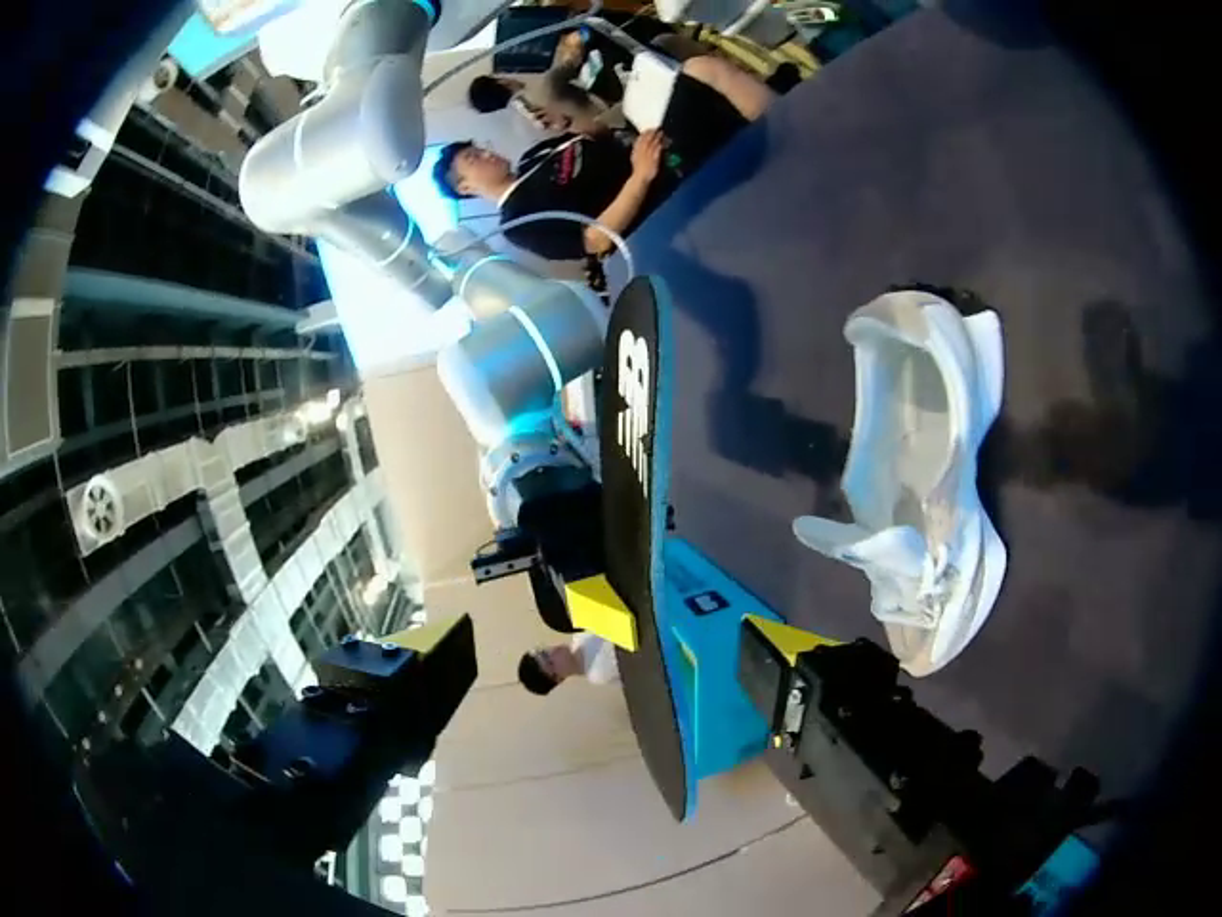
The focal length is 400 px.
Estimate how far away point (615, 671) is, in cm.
165.3
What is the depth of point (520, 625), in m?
2.459
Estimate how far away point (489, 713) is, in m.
2.000
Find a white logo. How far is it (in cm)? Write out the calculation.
Pixel: (634, 352)
Edges: (633, 337), (633, 469)
Span in the image = 469 − 337 = 132 px
True span ≈ 4.7 cm
Depth = focal length × true span / span in the image = 400 × 4.7 / 132 = 14.2 cm
